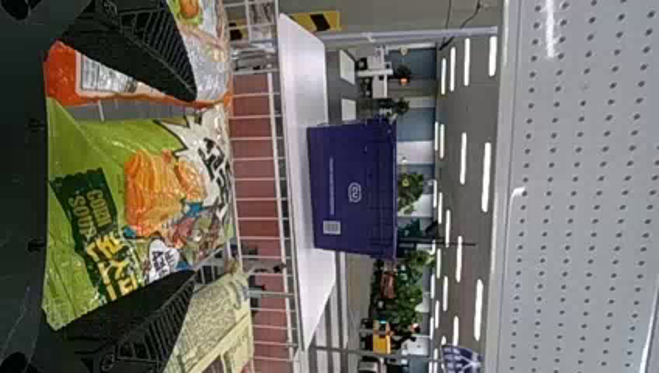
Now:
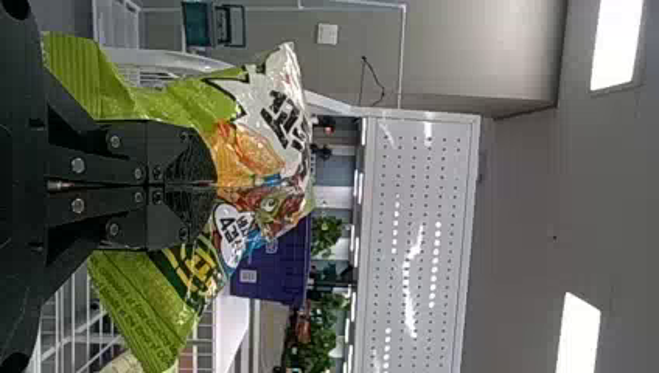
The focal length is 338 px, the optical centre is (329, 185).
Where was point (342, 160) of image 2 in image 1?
[421, 113]
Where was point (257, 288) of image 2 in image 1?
[342, 240]
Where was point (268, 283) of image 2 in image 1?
[353, 235]
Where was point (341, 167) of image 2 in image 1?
[420, 120]
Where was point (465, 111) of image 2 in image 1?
hidden
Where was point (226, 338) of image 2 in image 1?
[313, 291]
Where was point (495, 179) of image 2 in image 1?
hidden
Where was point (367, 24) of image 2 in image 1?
out of view
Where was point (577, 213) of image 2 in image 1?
out of view
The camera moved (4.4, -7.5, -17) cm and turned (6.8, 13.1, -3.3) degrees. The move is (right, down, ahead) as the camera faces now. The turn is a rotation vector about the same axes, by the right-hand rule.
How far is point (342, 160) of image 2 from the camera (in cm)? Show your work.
Same point in image 1: (421, 113)
Lens distortion: small
With the camera's turn undone = (421, 113) rotated by (-6.8, -13.1, 3.3) degrees = (343, 159)
Shift in x = 343 - 342 = 1 px, too small to triangulate
Depth by eye ≈ 1187.8 cm
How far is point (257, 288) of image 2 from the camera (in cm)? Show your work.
Same point in image 1: (342, 240)
Lens distortion: small
With the camera's turn undone = (342, 240) rotated by (-6.8, -13.1, 3.3) degrees = (259, 282)
Shift in y = 282 - 288 = -6 px, too small to triangulate
Depth by eye ≈ 144.7 cm
